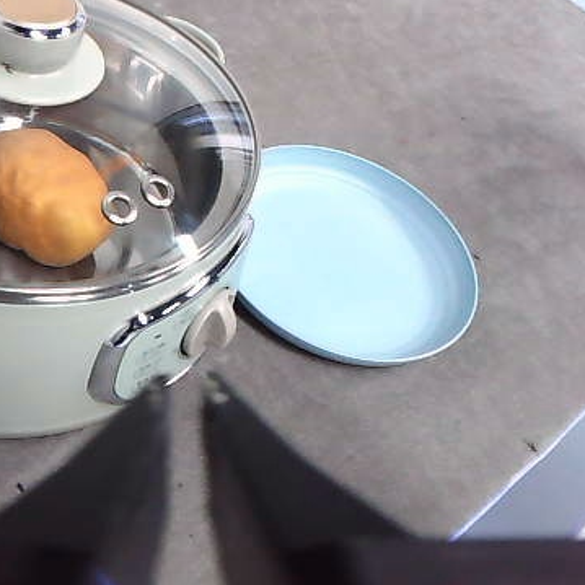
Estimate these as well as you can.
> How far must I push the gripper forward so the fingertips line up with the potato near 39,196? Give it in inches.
Approx. 9.8 inches.
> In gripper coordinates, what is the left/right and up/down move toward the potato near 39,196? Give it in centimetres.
The gripper should go 7.5 centimetres to the left and 3.6 centimetres down.
